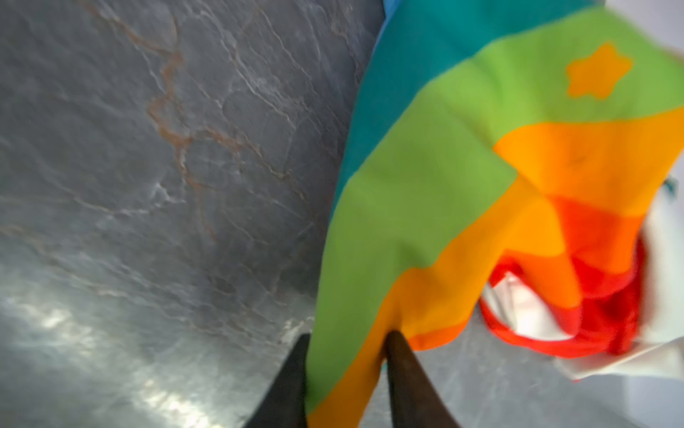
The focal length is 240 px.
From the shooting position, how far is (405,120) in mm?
79

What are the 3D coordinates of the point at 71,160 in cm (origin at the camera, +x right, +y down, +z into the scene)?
(-8.3, -1.4, 7.3)

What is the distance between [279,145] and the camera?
102mm

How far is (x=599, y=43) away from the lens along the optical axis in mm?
81

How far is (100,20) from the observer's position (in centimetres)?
7.2

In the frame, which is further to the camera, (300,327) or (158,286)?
(300,327)

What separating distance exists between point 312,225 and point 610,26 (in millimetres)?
127

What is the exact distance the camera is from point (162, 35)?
0.261 feet

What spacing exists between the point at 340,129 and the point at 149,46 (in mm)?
73

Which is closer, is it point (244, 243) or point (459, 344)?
point (244, 243)

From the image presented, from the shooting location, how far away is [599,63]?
82 millimetres

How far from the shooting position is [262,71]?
0.314 ft

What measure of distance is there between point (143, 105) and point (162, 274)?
0.179ft

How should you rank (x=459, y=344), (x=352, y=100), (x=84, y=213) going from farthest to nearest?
(x=459, y=344) → (x=352, y=100) → (x=84, y=213)

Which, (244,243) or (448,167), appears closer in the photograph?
(448,167)

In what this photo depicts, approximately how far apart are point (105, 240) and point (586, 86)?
171 millimetres

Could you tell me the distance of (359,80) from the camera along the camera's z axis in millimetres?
117

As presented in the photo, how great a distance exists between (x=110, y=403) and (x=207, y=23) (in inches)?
5.09

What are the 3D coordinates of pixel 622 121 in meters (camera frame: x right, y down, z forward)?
(0.097, -0.030, 0.084)

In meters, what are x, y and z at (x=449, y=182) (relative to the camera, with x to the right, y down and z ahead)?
(0.033, -0.009, 0.076)

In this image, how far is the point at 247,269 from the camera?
10.1cm

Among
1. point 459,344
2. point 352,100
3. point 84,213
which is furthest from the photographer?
point 459,344
